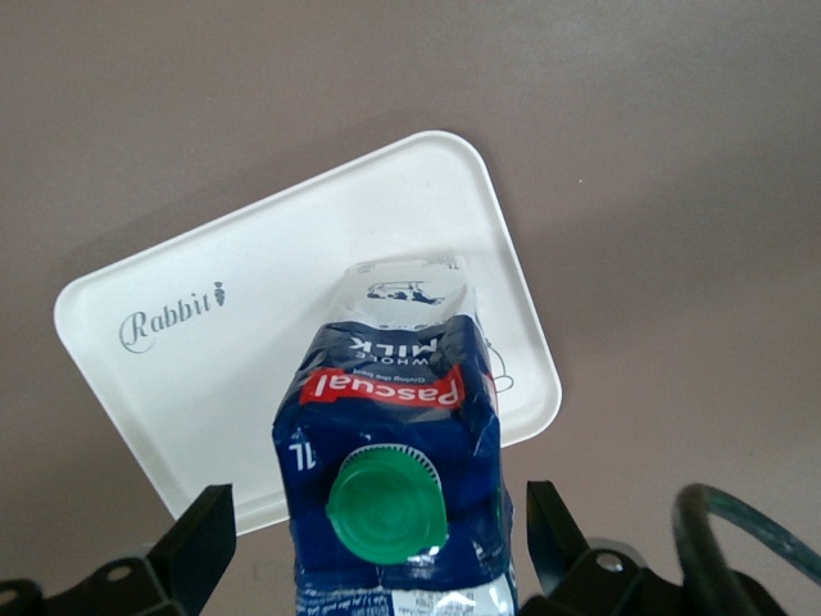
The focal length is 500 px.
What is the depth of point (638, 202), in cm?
31.4
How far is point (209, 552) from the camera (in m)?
0.13
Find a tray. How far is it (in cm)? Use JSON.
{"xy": [193, 372], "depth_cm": 34.6}
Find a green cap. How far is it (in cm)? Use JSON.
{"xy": [385, 507], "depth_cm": 13.7}
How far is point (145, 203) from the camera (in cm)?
31.9
